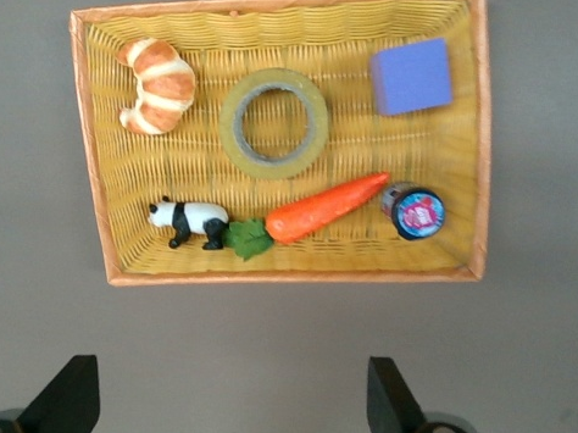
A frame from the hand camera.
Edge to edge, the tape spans 11cm.
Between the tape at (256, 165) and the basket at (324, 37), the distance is 15cm.
